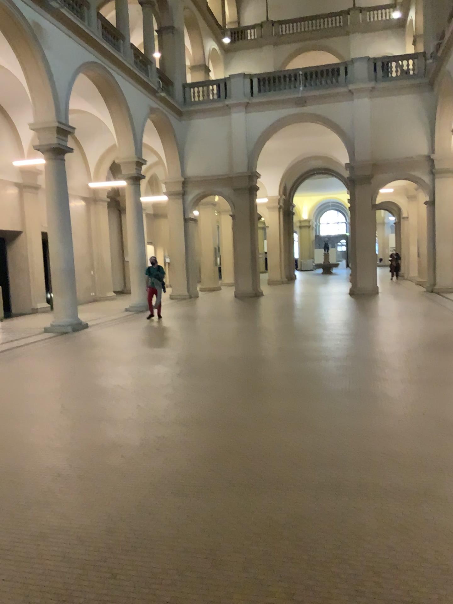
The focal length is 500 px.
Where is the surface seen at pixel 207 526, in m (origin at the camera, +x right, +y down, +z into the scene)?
(-0.10, 1.32, 2.88)

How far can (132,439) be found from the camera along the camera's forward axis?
434 centimetres

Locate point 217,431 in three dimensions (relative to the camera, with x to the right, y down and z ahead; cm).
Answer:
(-7, 120, 441)

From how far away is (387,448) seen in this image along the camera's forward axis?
3891 mm

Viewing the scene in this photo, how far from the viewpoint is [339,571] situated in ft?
8.00

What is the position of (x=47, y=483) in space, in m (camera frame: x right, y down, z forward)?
(-1.25, 1.32, 3.53)

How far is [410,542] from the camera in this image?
2645 millimetres

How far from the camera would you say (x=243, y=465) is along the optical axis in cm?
370

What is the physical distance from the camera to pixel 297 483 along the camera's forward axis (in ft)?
11.0

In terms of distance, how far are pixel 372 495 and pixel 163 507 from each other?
1314mm

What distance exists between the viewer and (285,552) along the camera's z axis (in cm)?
260

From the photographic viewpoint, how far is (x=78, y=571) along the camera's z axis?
8.30 feet

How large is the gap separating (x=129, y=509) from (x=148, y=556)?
20.8 inches

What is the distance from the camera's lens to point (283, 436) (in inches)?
167
